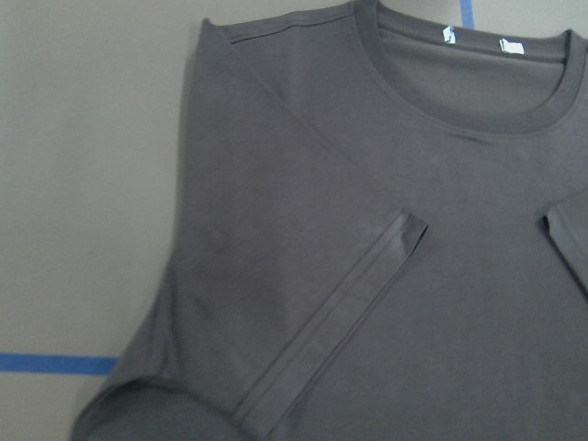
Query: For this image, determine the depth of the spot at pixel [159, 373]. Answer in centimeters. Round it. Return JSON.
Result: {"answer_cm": 24}
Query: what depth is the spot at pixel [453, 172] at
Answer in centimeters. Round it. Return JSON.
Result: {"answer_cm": 31}
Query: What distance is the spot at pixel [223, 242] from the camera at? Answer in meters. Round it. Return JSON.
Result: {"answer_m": 0.27}
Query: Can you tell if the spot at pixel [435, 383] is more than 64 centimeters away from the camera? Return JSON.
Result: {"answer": false}
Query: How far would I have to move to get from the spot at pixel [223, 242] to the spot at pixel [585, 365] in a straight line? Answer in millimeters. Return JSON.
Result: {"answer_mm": 247}
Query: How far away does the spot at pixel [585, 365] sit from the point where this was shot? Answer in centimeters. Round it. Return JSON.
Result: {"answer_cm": 28}
